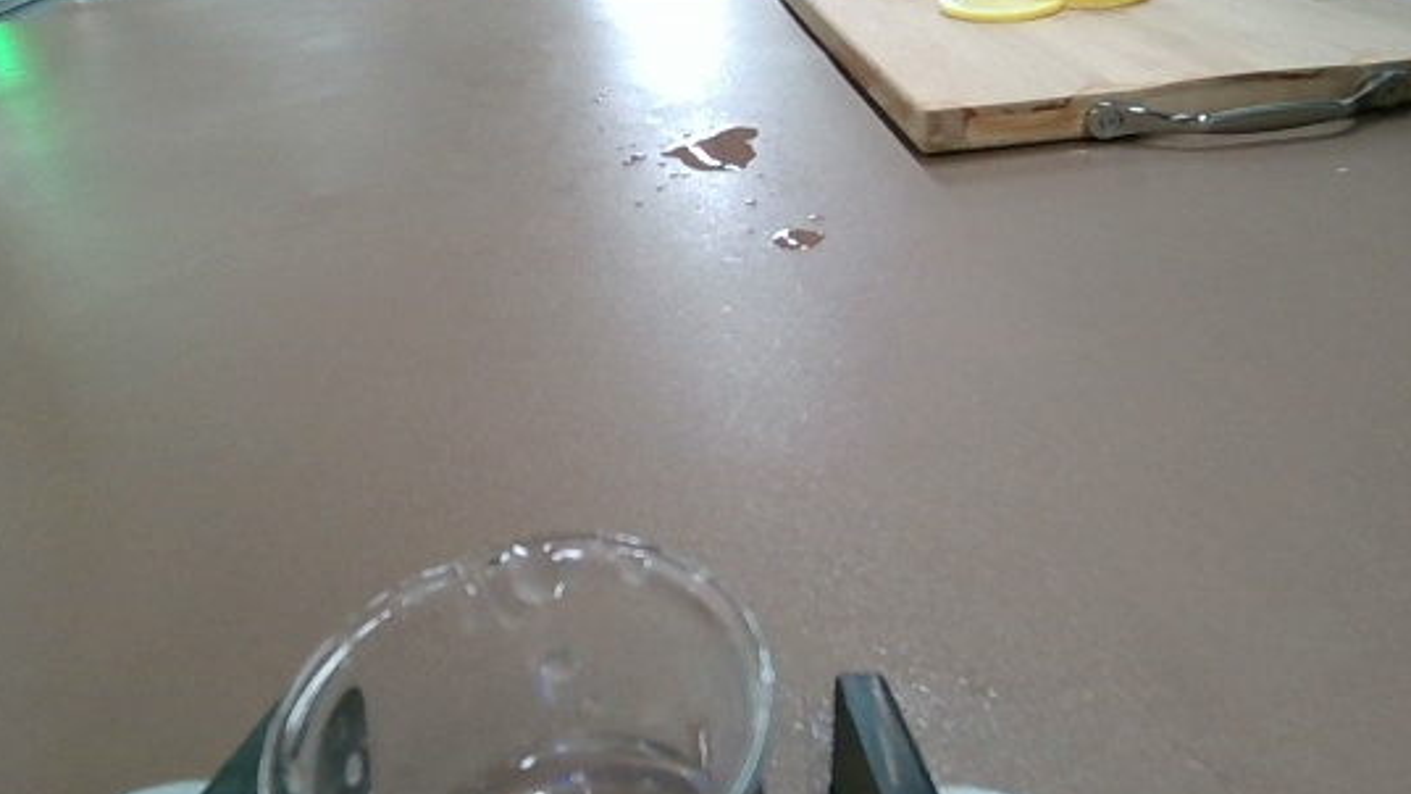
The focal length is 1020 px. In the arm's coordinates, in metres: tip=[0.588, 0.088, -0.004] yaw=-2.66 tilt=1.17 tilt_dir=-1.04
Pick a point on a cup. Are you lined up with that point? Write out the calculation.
Cup: pixel (513, 761)
Spot straight below the gripper: (599, 726)
Offset right in the image ≈ -0.007 m
Offset up in the image ≈ -0.024 m
Image right, in the arm's axes = (cos(yaw), sin(yaw)) = (cos(-2.66), sin(-2.66)) = (-0.886, -0.463)
Image up, in the arm's axes = (-sin(yaw), cos(yaw)) = (0.463, -0.886)
Move = offset right × image right + offset up × image up = -0.007 × (-0.886, -0.463) + (-0.024) × (0.463, -0.886) = (-0.005, 0.025) m
Target = tip + move = (0.588, 0.088) + (-0.005, 0.025) = (0.583, 0.113) m
Length of the move = √((-0.005)² + 0.025²) = 0.025 m
Lined up (within 0.02 m)? 0.025 ≥ 0.02, so no
